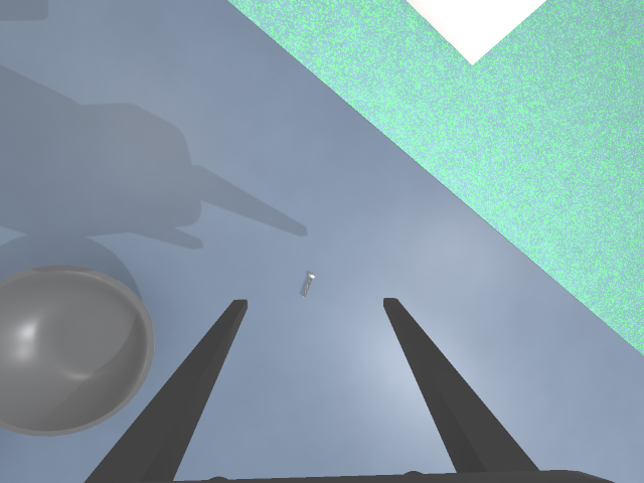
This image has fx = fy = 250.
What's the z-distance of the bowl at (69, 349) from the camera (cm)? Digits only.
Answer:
16.5
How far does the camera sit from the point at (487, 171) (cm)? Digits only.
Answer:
116.9
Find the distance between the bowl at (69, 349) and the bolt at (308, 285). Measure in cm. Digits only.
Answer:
16.3
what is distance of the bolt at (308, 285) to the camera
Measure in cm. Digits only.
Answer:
19.5
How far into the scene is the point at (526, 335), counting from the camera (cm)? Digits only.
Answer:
23.7
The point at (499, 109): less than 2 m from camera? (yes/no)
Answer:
yes
